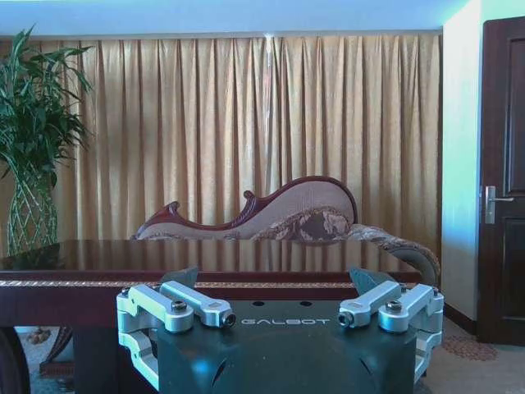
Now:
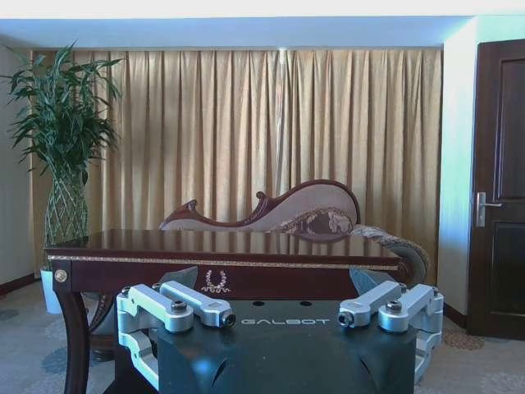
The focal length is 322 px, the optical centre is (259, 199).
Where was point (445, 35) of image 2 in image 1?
[444, 16]
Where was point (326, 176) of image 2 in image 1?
[320, 173]
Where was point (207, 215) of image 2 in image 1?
[191, 217]
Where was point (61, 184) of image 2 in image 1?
[25, 187]
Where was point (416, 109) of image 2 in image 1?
[413, 98]
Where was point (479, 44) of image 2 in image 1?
[485, 23]
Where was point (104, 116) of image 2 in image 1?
[74, 112]
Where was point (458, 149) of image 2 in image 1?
[462, 140]
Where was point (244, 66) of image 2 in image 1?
[227, 55]
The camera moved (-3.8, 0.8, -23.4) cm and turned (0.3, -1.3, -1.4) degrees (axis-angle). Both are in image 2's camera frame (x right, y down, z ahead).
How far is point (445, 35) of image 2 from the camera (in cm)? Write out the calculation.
Match in image 1: (444, 16)
Lens distortion: small
With the camera's turn undone = (444, 16) rotated by (-0.3, 1.3, 1.4) degrees = (458, 20)
Shift in y = 20 - 35 = -15 px
Pixels from centre = 20 - 199 = -179 px
Depth = (focal length * move down - pixels from centre * move ahead) / shift = (322 * 0.8 - (-179) * (-23.4)) / (-15) = (257.6 - 4188.6) / (-15) = -3931 / (-15) = 262.1 cm
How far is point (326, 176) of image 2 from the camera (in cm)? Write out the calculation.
Match in image 1: (320, 173)
Lens distortion: small
With the camera's turn undone = (320, 173) rotated by (-0.3, 1.3, 1.4) degrees = (328, 176)
Shift in x = 328 - 326 = 2 px, too small to triangulate
Estimated depth ~ 318.9 cm
